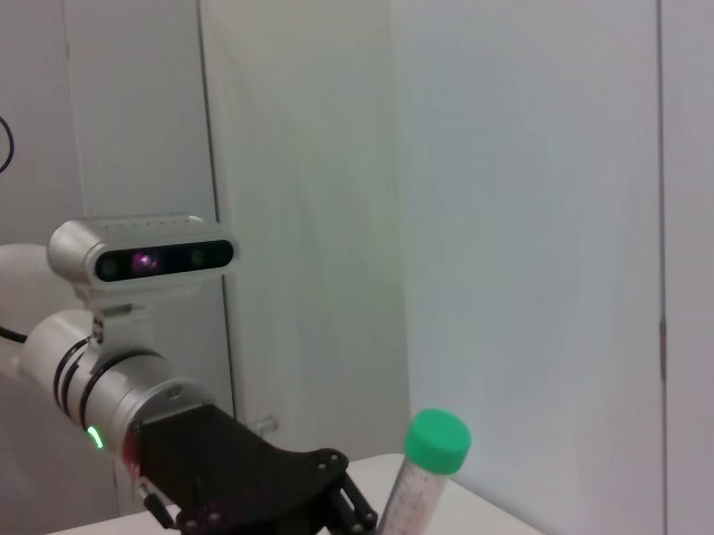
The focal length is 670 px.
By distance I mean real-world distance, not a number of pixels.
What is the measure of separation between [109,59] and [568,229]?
5.549 ft

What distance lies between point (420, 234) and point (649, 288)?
350 millimetres

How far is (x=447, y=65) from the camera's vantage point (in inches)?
30.64

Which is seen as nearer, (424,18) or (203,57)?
(424,18)

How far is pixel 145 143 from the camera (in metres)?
2.03

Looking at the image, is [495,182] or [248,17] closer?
[495,182]

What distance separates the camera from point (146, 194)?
204.7 cm

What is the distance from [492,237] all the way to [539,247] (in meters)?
0.07

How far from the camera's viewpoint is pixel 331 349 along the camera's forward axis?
1510 millimetres

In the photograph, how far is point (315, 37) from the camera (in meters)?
1.42

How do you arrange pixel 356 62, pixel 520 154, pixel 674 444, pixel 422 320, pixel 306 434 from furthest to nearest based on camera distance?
pixel 306 434, pixel 356 62, pixel 422 320, pixel 520 154, pixel 674 444

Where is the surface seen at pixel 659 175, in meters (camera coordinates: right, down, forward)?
(0.236, -0.075, 0.546)

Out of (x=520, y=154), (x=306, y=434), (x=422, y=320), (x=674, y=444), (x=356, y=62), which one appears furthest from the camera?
(x=306, y=434)

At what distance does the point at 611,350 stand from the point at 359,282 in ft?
2.57

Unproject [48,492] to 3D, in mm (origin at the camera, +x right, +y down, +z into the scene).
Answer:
(-933, 658, 2012)

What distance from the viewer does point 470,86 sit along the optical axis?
748 millimetres

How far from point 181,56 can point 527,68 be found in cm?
159.5

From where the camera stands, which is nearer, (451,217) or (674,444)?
(674,444)

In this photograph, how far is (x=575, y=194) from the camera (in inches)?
24.84

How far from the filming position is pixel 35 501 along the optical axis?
6.569ft

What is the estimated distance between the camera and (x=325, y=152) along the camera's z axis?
4.698ft

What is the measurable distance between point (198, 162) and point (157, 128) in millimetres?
151

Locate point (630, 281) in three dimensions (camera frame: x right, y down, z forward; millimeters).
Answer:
(228, 10, 584)
